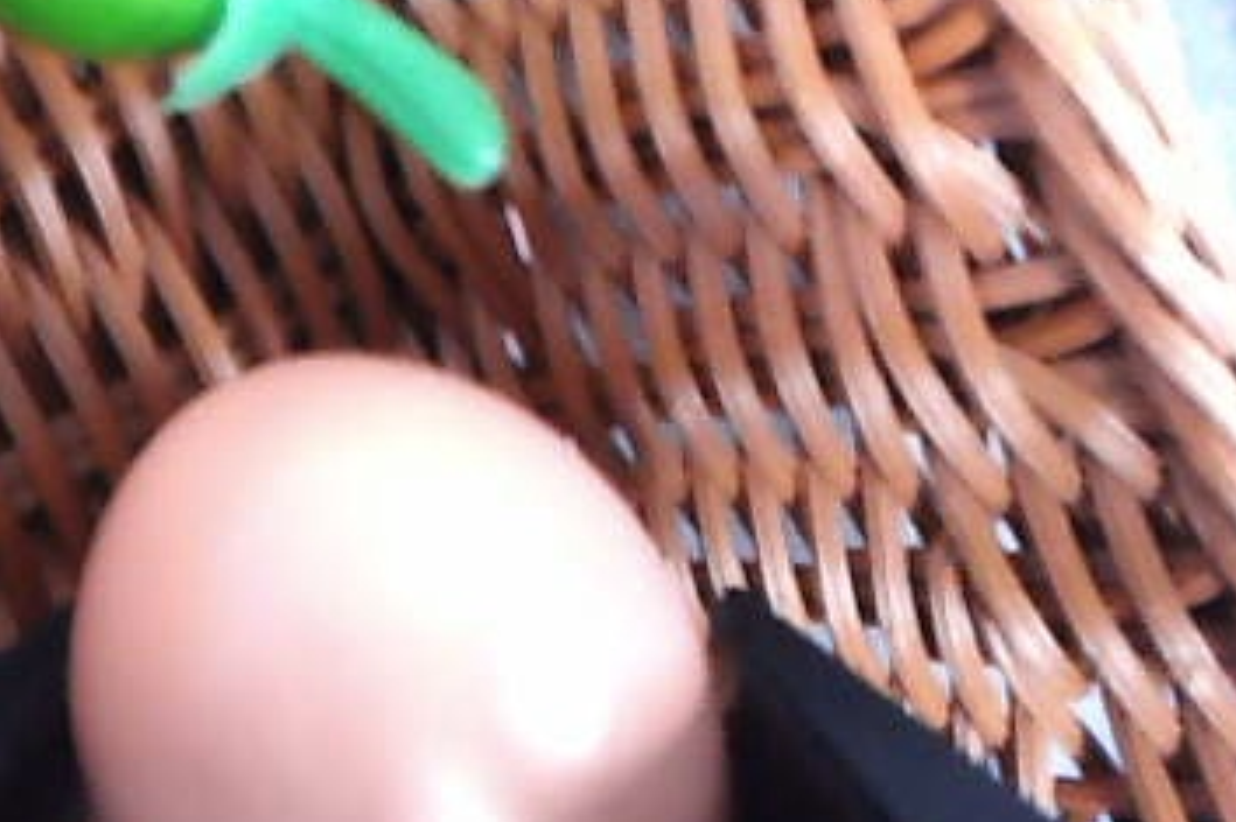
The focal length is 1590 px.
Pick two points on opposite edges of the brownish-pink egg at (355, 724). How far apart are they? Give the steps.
Actual size ~ 4.1 cm
Endpoints: (75, 724), (719, 724)
Size in the image = 719 - 75 = 644 px
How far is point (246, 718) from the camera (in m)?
0.090
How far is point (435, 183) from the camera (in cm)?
13.4
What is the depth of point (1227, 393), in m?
0.108
